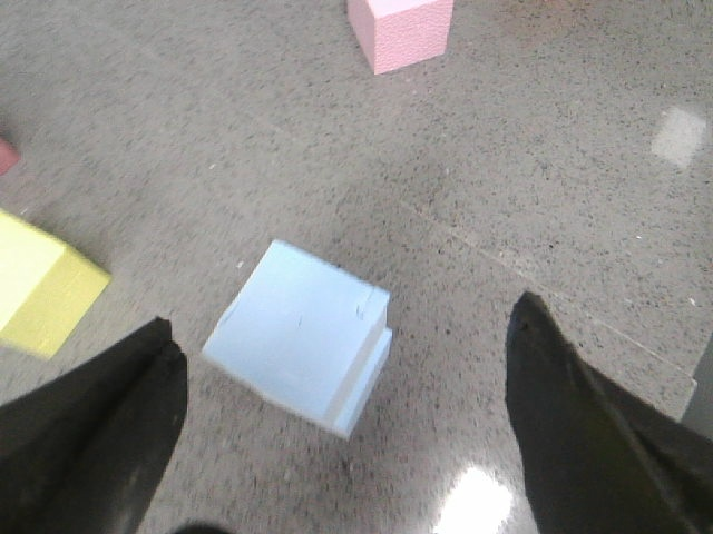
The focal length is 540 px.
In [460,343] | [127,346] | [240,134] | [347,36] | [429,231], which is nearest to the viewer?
[127,346]

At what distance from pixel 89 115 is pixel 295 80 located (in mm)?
160

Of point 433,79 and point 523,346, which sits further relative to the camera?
point 433,79

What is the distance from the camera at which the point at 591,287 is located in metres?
0.362

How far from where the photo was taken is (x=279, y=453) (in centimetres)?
32.5

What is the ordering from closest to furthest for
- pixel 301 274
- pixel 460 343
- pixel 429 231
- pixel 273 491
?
pixel 301 274 → pixel 273 491 → pixel 460 343 → pixel 429 231

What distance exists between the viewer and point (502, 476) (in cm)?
31.9

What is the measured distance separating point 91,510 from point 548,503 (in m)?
0.071

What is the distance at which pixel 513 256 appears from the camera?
0.372 m

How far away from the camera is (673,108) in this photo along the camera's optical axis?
1.364 feet

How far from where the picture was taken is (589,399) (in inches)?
3.23

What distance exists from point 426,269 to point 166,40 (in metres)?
0.286

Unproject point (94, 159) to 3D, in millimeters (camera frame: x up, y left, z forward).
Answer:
(61, 195, 408)

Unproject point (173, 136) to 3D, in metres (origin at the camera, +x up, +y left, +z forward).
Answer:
(0.080, 0.139, 0.415)

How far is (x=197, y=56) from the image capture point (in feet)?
1.457

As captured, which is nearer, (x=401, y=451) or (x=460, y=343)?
(x=401, y=451)

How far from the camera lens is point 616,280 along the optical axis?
364mm

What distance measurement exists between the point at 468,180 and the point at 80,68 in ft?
1.049

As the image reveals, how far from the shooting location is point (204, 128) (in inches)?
16.41

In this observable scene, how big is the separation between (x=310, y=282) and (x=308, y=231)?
0.473 ft

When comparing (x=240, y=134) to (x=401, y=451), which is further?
(x=240, y=134)

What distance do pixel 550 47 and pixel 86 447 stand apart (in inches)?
17.78

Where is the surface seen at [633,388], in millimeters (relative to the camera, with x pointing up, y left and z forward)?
(-90, -169, 337)
